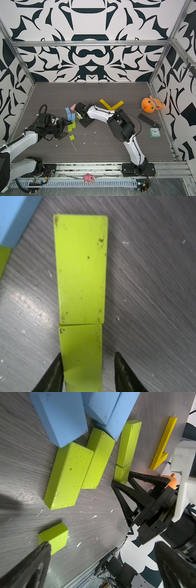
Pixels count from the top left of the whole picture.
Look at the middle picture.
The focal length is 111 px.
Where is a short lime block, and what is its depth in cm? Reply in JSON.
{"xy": [81, 344], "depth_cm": 7.6}
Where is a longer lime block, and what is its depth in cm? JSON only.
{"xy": [80, 267], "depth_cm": 6.5}
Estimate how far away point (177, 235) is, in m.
0.08
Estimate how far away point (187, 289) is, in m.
0.09
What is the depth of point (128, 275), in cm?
8.2
